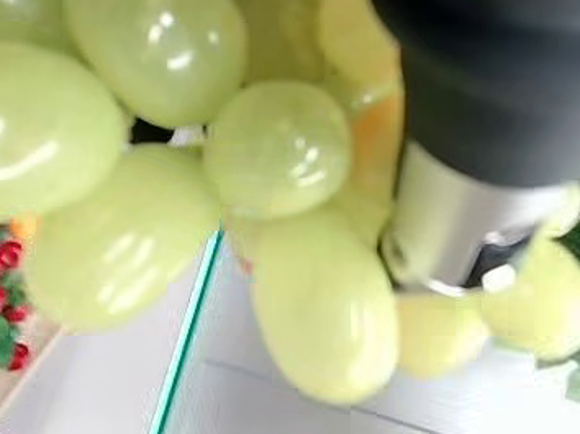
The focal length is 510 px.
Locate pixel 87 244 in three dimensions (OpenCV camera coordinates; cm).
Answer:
(-3.4, 0.5, 8.7)

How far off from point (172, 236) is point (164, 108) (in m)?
0.023

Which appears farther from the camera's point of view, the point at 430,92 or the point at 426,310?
the point at 426,310

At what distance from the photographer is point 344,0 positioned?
0.091 metres

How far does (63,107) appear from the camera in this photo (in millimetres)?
75

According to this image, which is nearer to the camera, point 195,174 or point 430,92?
point 430,92

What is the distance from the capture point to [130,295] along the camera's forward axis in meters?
0.092

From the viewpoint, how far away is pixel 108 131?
0.082 meters

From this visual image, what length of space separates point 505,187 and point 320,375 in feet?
0.147

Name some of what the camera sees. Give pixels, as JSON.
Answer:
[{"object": "grapes", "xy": [117, 135]}]

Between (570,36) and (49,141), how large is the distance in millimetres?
68

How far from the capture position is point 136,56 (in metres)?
0.079

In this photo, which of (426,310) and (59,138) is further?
(426,310)

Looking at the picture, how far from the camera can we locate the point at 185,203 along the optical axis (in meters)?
0.093

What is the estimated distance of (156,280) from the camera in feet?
0.307

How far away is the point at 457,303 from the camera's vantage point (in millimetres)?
115

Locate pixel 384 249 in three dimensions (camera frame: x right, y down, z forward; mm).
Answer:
(17, 6, 91)

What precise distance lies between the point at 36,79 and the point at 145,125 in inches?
1.21
